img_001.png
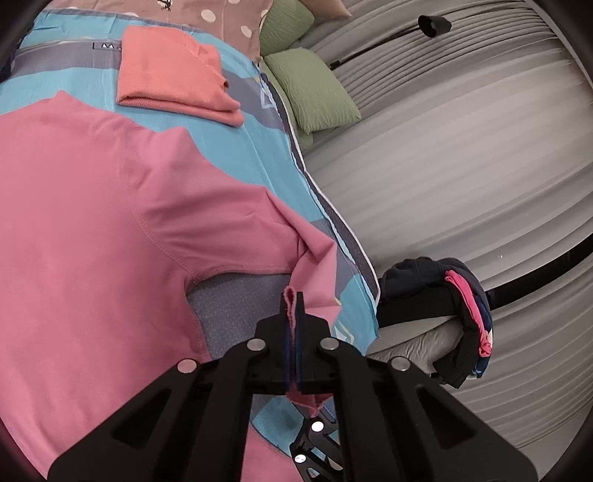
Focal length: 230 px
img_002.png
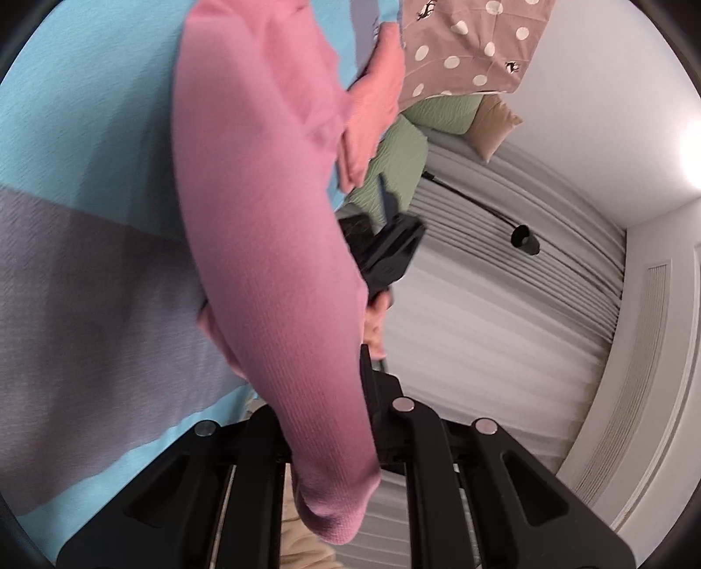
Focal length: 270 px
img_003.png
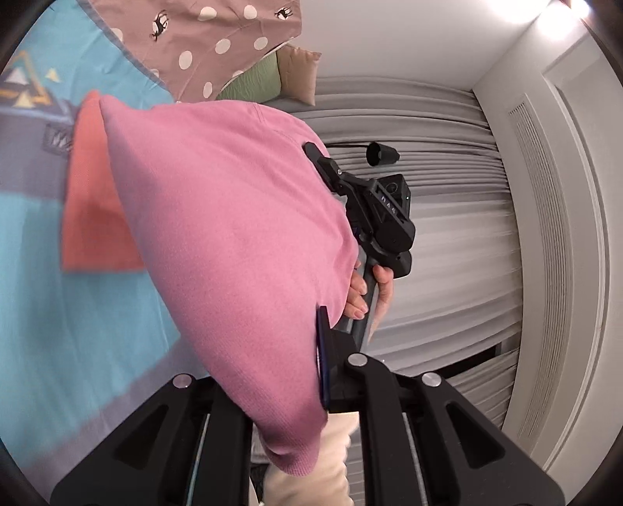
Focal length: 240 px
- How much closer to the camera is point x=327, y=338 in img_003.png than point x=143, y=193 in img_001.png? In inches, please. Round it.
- 2 in.
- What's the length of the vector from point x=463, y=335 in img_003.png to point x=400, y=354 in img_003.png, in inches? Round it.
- About 19 in.
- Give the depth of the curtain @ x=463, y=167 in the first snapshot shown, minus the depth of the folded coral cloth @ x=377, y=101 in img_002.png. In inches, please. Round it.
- 21 in.
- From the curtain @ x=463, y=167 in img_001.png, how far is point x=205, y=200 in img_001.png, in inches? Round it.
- About 45 in.
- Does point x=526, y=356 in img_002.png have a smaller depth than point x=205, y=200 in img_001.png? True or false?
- False.
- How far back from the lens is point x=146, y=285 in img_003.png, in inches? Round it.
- About 13 in.
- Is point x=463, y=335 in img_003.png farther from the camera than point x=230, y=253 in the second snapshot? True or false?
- True.
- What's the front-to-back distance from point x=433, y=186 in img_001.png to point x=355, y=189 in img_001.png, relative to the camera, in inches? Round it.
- About 9 in.
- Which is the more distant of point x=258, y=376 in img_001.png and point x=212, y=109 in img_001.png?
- Point x=212, y=109 in img_001.png.
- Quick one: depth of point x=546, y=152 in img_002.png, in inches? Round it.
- About 46 in.
